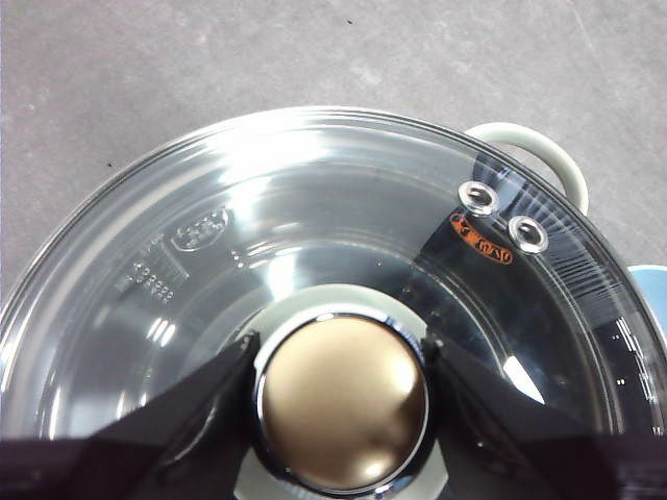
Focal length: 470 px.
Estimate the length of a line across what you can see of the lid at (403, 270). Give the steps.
Real size: about 22.2 cm
Edges: (27, 274), (623, 269)
Apparent size = sqrt((623 - 27)^2 + (274 - 269)^2) = 596 px
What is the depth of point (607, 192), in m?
0.35
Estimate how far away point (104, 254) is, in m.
0.18
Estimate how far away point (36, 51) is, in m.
0.37
